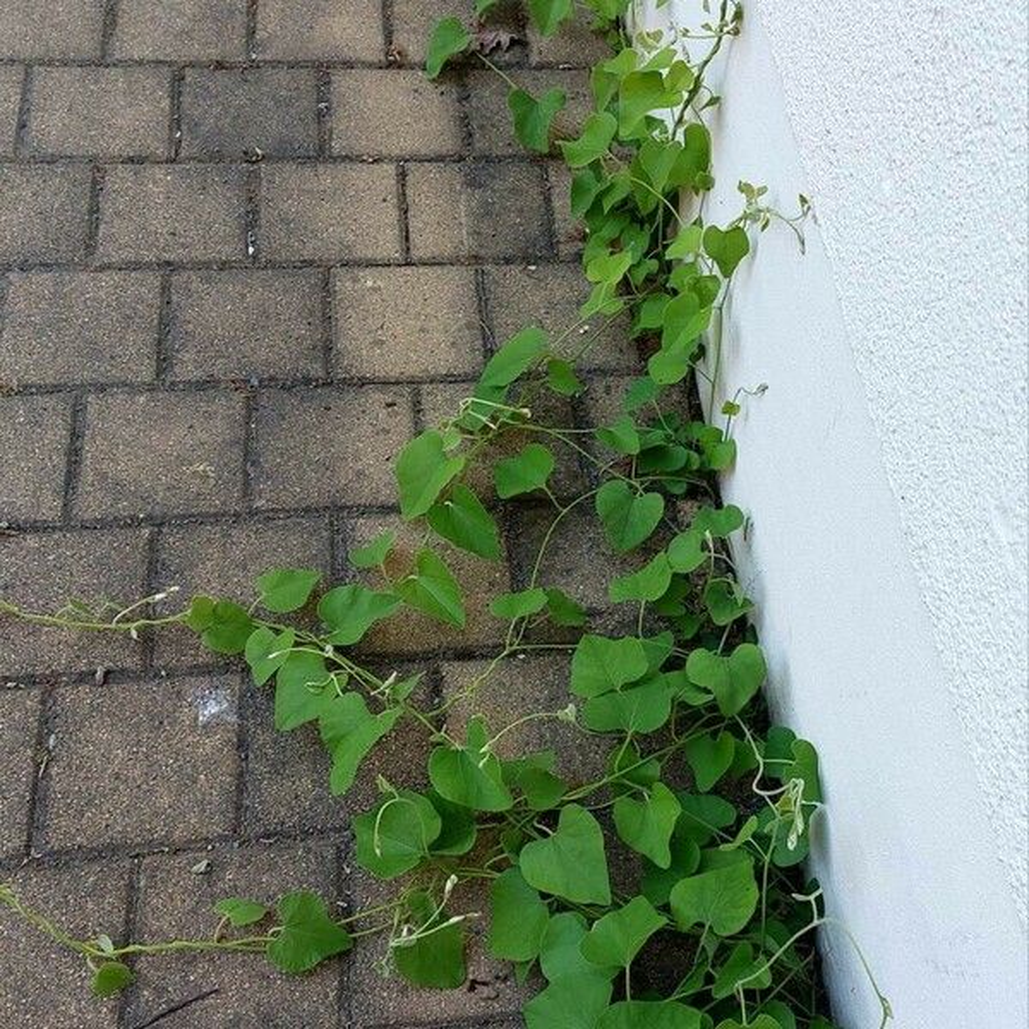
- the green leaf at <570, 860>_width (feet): 0.2
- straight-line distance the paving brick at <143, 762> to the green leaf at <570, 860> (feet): 1.1
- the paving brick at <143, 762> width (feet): 0.5
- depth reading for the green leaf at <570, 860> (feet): 4.2
